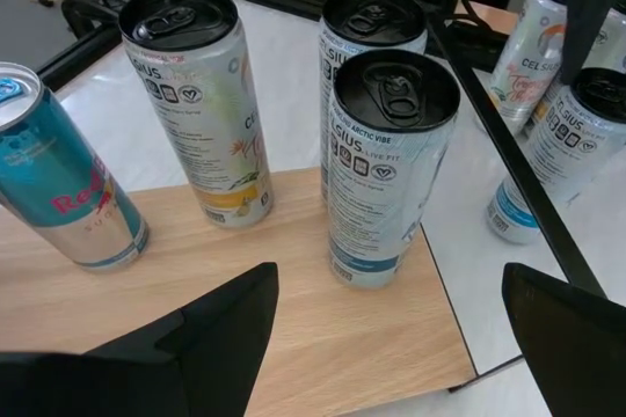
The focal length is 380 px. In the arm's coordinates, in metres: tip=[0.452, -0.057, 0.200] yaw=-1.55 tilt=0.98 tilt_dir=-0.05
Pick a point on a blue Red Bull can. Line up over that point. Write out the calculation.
Blue Red Bull can: pixel (44, 175)
Spot straight below the gripper: (345, 388)
Offset right in the picture ≈ -0.160 m
Offset up in the picture ≈ 0.075 m
Picture right, in the arm's axes = (cos(yaw), sin(yaw)) = (cos(-1.55), sin(-1.55)) = (0.021, -1.000)
Picture up, in the arm's axes = (-sin(yaw), cos(yaw)) = (1.000, 0.021)
Move = offset right * picture right + offset up * picture up = -0.160 * (0.021, -1.000) + 0.075 * (1.000, 0.021) = (0.072, 0.162) m
Target = tip + move = (0.452, -0.057) + (0.072, 0.162) = (0.524, 0.105) m
Distance to move = sqrt(0.072^2 + 0.162^2) = 0.177 m
Lined up already (within 0.02 m)? 0.177 >= 0.02, so no
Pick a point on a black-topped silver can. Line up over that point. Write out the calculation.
Black-topped silver can: pixel (398, 94)
Spot straight below the gripper: (345, 388)
Offset right in the picture ≈ 0.009 m
Offset up in the picture ≈ 0.084 m
Picture right, in the arm's axes = (cos(yaw), sin(yaw)) = (cos(-1.55), sin(-1.55)) = (0.021, -1.000)
Picture up, in the arm's axes = (-sin(yaw), cos(yaw)) = (1.000, 0.021)
Move = offset right * picture right + offset up * picture up = 0.009 * (0.021, -1.000) + 0.084 * (1.000, 0.021) = (0.084, -0.007) m
Target = tip + move = (0.452, -0.057) + (0.084, -0.007) = (0.536, -0.064) m
Distance to move = sqrt(0.084^2 + (-0.007)^2) = 0.084 m
Lined up already (within 0.02 m)? 0.084 >= 0.02, so no
